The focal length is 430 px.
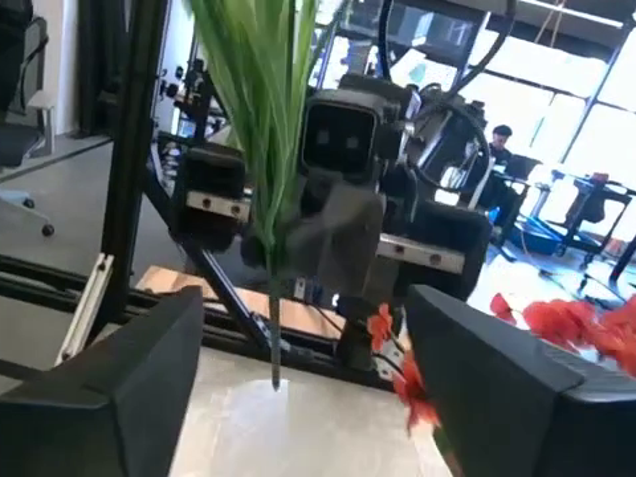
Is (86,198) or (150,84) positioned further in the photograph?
(86,198)

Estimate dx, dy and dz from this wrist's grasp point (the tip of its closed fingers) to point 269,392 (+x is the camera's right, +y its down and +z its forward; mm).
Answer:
(-64, 183, 448)

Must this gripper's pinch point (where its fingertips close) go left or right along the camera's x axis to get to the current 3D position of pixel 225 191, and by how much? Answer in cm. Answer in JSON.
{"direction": "left", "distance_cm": 5.7}

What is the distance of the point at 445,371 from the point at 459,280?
0.16m

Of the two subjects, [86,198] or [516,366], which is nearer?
[516,366]

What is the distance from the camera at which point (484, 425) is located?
0.262 ft

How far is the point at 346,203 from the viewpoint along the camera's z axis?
0.22 m

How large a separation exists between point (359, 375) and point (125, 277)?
35.8 cm

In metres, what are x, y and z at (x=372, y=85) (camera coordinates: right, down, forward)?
(0.037, -0.104, 0.297)

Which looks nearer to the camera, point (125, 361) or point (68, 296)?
point (125, 361)

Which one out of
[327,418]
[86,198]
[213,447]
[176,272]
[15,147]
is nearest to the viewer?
[213,447]

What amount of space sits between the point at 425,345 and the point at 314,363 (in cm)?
54.2

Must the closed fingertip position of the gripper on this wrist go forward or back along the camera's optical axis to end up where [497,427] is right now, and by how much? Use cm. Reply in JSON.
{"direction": "back", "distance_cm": 3.4}

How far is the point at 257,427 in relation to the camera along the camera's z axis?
0.50m

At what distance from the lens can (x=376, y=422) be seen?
0.57m

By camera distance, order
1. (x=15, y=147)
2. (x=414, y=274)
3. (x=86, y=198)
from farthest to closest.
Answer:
1. (x=86, y=198)
2. (x=15, y=147)
3. (x=414, y=274)

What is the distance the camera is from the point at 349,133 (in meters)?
0.24

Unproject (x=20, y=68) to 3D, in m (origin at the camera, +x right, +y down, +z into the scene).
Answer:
(-1.594, -0.915, 2.139)

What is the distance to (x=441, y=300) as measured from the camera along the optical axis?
10.0 centimetres

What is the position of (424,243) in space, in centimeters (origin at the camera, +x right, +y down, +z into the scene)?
(5.8, 0.2, 24.5)

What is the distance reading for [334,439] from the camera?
0.52 m

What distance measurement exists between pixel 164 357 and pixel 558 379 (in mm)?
62

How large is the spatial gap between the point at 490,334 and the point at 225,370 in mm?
534

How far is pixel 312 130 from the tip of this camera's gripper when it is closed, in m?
0.15

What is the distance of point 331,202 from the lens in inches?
8.58

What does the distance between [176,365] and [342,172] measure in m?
0.18

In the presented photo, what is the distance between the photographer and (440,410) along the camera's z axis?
9.4 centimetres
